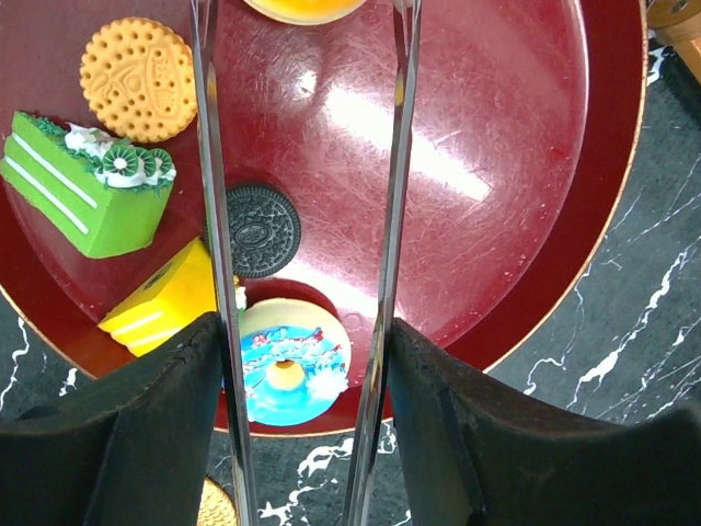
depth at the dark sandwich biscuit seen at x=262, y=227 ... 22 centimeters
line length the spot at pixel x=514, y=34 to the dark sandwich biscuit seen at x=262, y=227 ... 15 centimeters
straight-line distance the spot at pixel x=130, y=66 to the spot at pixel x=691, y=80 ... 27 centimeters
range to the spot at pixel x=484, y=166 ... 24 centimeters
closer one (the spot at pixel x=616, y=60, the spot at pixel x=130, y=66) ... the spot at pixel x=130, y=66
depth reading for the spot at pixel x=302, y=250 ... 24 centimeters
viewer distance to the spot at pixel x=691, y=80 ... 25 centimeters
